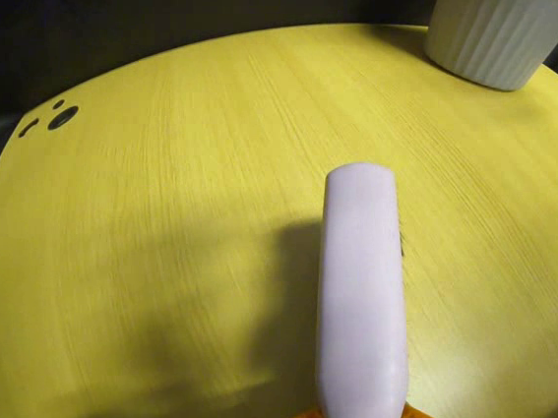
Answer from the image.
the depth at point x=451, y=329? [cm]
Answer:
approx. 16.0 cm
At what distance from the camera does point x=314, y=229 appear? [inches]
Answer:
approx. 8.3 in
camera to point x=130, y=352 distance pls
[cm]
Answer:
approx. 17.1 cm
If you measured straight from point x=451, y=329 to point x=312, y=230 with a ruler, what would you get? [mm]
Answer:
approx. 119 mm
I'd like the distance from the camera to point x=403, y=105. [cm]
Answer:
approx. 29.0 cm
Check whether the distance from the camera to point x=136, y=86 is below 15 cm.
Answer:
no
